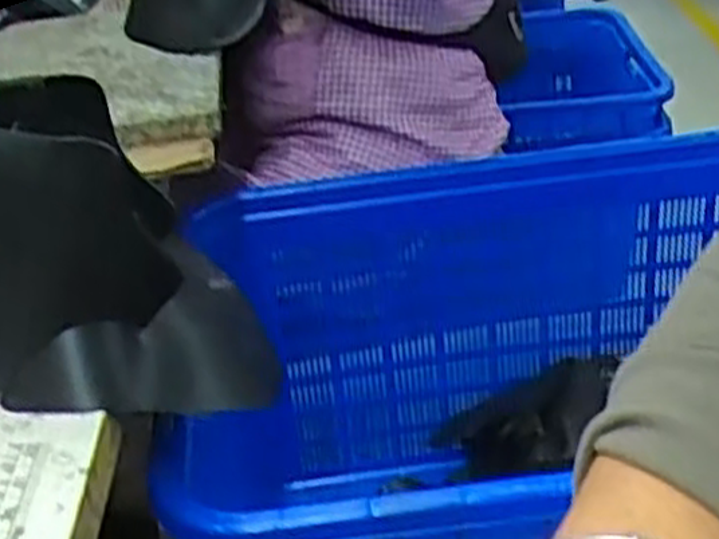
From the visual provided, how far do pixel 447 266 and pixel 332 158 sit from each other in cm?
18.6

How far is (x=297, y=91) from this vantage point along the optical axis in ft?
3.933

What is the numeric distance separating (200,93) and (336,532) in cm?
48.5

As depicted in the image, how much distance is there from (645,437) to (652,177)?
89.1 cm

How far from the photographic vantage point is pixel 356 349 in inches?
47.71

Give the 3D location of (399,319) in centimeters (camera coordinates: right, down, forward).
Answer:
(4.7, 6.0, 120.6)

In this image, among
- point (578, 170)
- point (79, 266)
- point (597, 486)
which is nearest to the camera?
point (597, 486)

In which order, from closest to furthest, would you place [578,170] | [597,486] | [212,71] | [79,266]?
[597,486] < [79,266] < [212,71] < [578,170]

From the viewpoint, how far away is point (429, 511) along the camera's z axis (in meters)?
0.670

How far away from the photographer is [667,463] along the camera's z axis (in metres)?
0.282

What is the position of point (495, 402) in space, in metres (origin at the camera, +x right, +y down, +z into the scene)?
(0.164, 0.161, 1.222)

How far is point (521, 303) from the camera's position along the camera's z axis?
1.213 m

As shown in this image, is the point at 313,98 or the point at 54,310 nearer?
the point at 54,310

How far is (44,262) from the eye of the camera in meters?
0.630

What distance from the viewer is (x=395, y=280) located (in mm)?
1173

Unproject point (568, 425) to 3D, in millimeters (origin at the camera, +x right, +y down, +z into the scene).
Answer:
(232, 174, 1134)

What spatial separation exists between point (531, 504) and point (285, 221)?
1.743 ft

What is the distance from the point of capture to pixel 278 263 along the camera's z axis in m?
1.142

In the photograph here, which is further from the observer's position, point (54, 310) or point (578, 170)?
point (578, 170)

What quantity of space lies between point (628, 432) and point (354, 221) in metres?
0.840

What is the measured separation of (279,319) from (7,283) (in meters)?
0.575

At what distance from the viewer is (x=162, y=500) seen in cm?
68.5

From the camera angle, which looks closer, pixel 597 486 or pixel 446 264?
pixel 597 486
